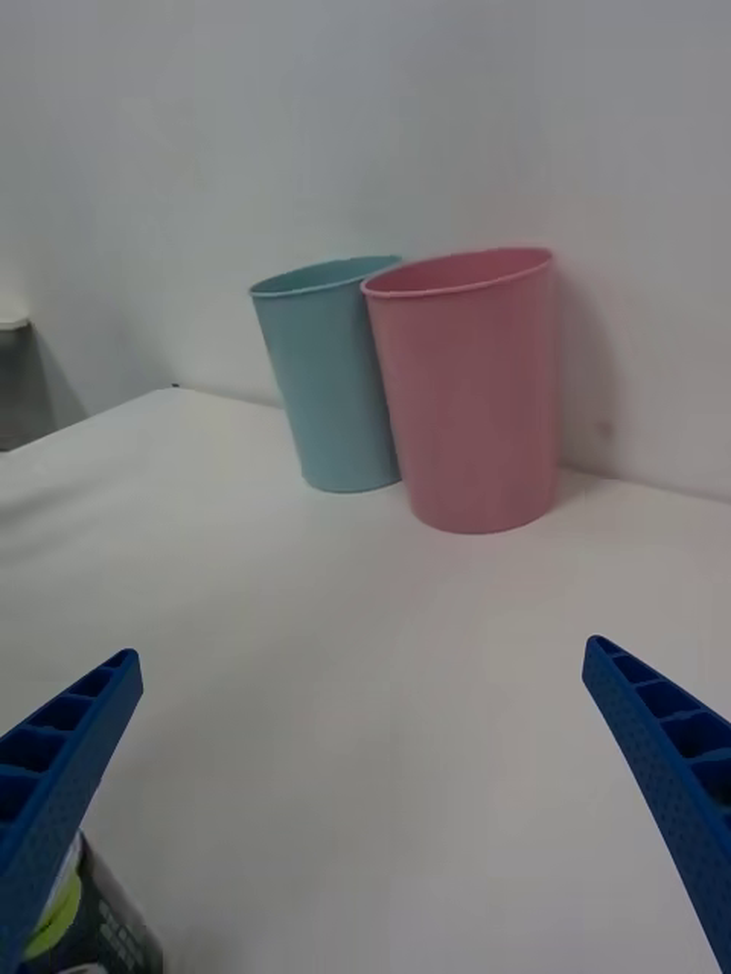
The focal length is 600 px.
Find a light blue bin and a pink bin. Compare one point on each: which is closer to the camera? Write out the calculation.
Light blue bin: at (332, 372), depth ≈ 58.7 cm
Pink bin: at (469, 385), depth ≈ 47.6 cm
Compare the depths: 47.6 < 58.7
Closer: pink bin
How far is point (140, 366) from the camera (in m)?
1.263
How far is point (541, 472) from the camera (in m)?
0.533
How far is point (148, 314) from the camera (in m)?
1.134
